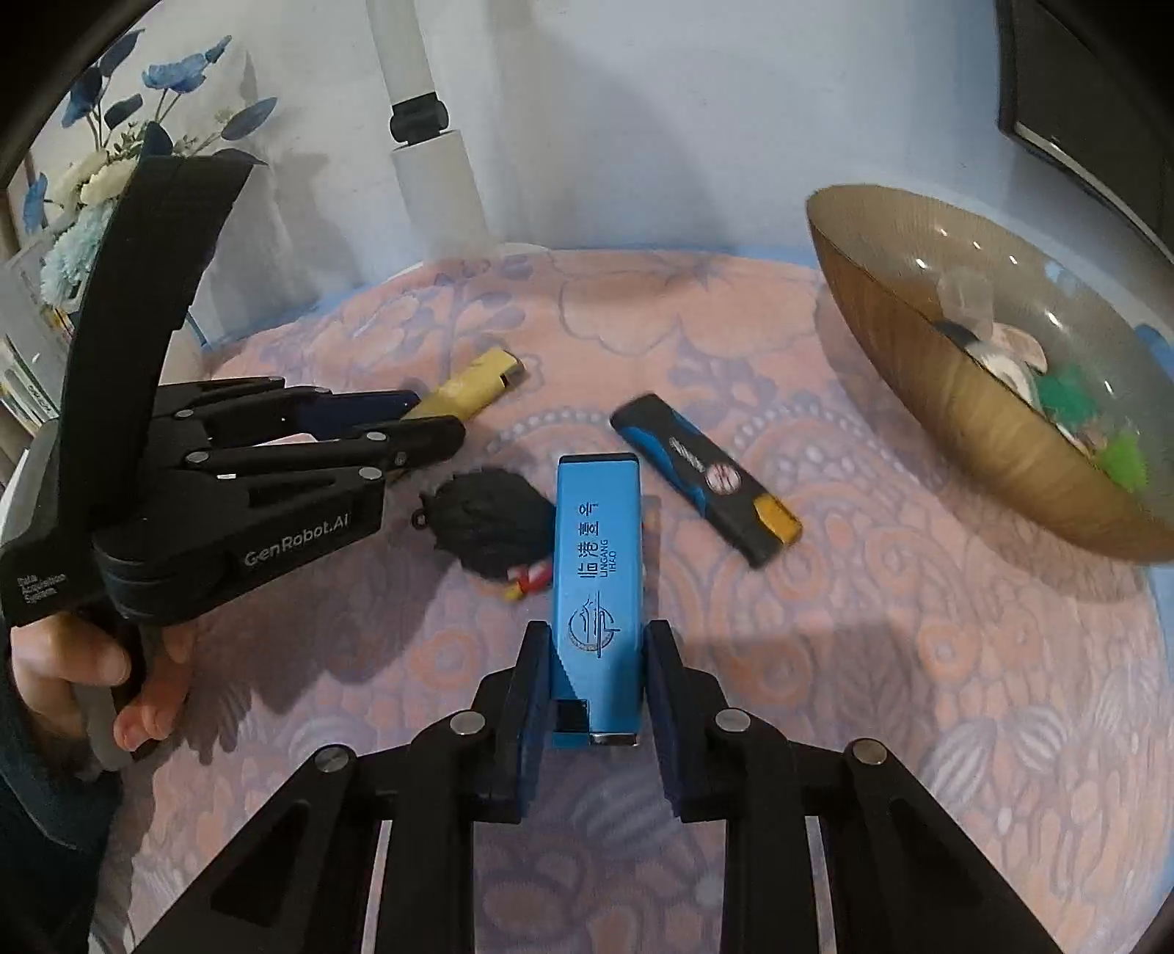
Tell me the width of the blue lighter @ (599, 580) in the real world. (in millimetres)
23 millimetres
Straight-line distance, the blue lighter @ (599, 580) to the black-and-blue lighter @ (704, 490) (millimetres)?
50 millimetres
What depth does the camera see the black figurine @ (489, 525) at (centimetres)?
13.0 centimetres
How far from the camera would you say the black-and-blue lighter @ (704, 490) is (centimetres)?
14.3 centimetres
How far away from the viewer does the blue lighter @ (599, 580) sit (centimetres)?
11.7 centimetres
